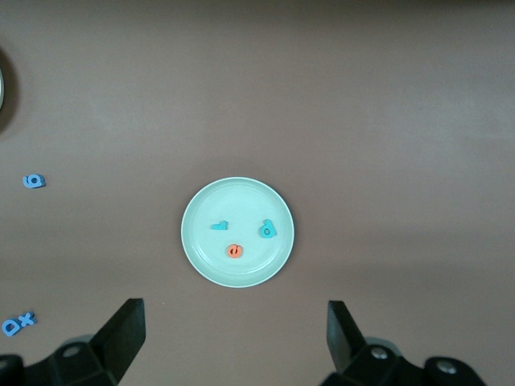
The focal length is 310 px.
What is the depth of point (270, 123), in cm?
55.2
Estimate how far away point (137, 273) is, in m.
0.585
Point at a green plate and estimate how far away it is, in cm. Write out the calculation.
Location: (236, 228)
Endpoints: (181, 232), (294, 232)
Size in pixels = 294 - 181 = 113 px
True size ≈ 19.9 cm
Depth = focal length × true size / size in pixels = 310 × 19.9 / 113 = 54.6 cm
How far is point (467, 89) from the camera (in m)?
0.538
